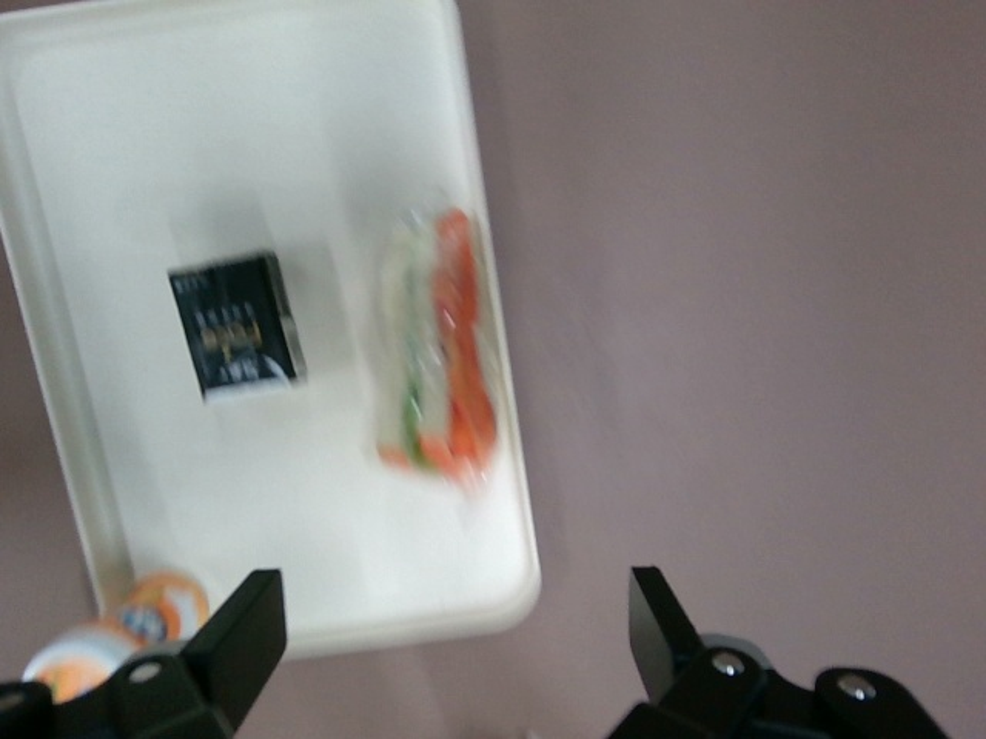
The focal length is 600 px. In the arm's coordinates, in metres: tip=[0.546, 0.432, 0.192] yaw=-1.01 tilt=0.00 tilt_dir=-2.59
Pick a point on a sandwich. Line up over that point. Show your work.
Sandwich: pixel (446, 347)
Spot straight below the gripper: (483, 425)
Gap right in the picture ≈ -0.018 m
Gap up in the picture ≈ 0.046 m
Picture right, in the arm's axes = (cos(yaw), sin(yaw)) = (cos(-1.01), sin(-1.01)) = (0.532, -0.847)
Picture up, in the arm's axes = (-sin(yaw), cos(yaw)) = (0.847, 0.532)
Move = gap right * picture right + gap up * picture up = -0.018 * (0.532, -0.847) + 0.046 * (0.847, 0.532) = (0.029, 0.040) m
Target = tip + move = (0.546, 0.432) + (0.029, 0.040) = (0.575, 0.472) m
Length of the move = sqrt(0.029^2 + 0.040^2) = 0.049 m
Lined up before the move (within 0.02 m)? 0.049 >= 0.02, so no
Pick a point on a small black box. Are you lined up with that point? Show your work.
Small black box: pixel (238, 328)
Spot straight below the gripper: (483, 425)
Gap right in the picture ≈ -0.128 m
Gap up in the picture ≈ 0.058 m
Picture right, in the arm's axes = (cos(yaw), sin(yaw)) = (cos(-1.01), sin(-1.01)) = (0.532, -0.847)
Picture up, in the arm's axes = (-sin(yaw), cos(yaw)) = (0.847, 0.532)
Move = gap right * picture right + gap up * picture up = -0.128 * (0.532, -0.847) + 0.058 * (0.847, 0.532) = (-0.019, 0.139) m
Target = tip + move = (0.546, 0.432) + (-0.019, 0.139) = (0.527, 0.571) m
Length of the move = sqrt((-0.019)^2 + 0.139^2) = 0.140 m
Lined up (within 0.02 m)? 0.140 >= 0.02, so no
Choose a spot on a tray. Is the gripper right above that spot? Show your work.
Tray: pixel (124, 156)
Spot straight below the gripper: (483, 425)
Gap right in the picture ≈ -0.198 m
Gap up in the picture ≈ 0.155 m
Picture right, in the arm's axes = (cos(yaw), sin(yaw)) = (cos(-1.01), sin(-1.01)) = (0.532, -0.847)
Picture up, in the arm's axes = (-sin(yaw), cos(yaw)) = (0.847, 0.532)
Move = gap right * picture right + gap up * picture up = -0.198 * (0.532, -0.847) + 0.155 * (0.847, 0.532) = (0.026, 0.250) m
Target = tip + move = (0.546, 0.432) + (0.026, 0.250) = (0.572, 0.682) m
Length of the move = sqrt(0.026^2 + 0.250^2) = 0.251 m
Lined up (within 0.02 m)? 0.251 >= 0.02, so no
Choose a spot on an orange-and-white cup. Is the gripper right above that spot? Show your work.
Orange-and-white cup: pixel (130, 618)
Spot straight below the gripper: (483, 425)
Gap right in the picture ≈ -0.194 m
Gap up in the picture ≈ -0.097 m
Picture right, in the arm's axes = (cos(yaw), sin(yaw)) = (cos(-1.01), sin(-1.01)) = (0.532, -0.847)
Picture up, in the arm's axes = (-sin(yaw), cos(yaw)) = (0.847, 0.532)
Move = gap right * picture right + gap up * picture up = -0.194 * (0.532, -0.847) + (-0.097) * (0.847, 0.532) = (-0.185, 0.113) m
Target = tip + move = (0.546, 0.432) + (-0.185, 0.113) = (0.361, 0.545) m
Length of the move = sqrt((-0.185)^2 + 0.113^2) = 0.217 m
Lined up (within 0.02 m)? 0.217 >= 0.02, so no
